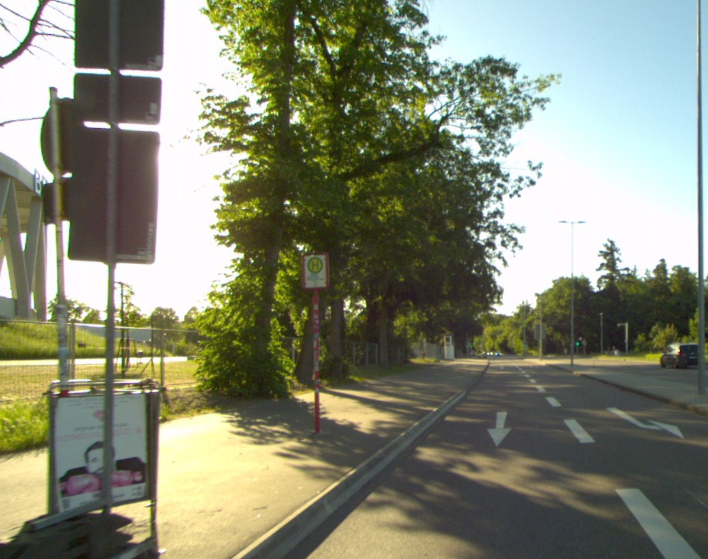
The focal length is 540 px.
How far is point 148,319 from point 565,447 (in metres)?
35.8

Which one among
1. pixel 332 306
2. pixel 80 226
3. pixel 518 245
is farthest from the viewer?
pixel 518 245

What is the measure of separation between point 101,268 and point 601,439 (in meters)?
7.92

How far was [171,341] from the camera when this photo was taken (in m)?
20.0

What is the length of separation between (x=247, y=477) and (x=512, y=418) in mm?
7353

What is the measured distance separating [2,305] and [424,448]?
7559cm

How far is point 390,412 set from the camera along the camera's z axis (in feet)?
44.3

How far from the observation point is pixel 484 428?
1094 centimetres

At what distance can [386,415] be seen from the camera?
12758mm

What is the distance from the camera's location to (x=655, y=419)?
1043 cm

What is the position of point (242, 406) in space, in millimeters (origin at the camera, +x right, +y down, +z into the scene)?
(-2736, 3422, 15491)

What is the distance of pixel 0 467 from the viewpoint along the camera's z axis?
28.3 feet

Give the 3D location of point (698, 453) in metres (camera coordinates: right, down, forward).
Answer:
(5.16, 2.59, 6.90)

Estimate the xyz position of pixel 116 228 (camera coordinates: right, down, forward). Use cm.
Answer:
(-142, -29, 414)

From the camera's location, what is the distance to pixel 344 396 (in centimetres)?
1825

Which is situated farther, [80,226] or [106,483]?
[106,483]

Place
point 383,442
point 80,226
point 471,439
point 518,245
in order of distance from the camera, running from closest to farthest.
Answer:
point 80,226 < point 383,442 < point 471,439 < point 518,245

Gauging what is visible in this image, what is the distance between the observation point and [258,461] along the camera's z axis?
7.93 metres

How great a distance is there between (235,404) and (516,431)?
8335 millimetres

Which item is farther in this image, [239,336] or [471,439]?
[239,336]

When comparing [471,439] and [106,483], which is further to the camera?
[471,439]

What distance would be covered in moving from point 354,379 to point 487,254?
16.3 metres

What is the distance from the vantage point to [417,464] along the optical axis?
7.87 metres
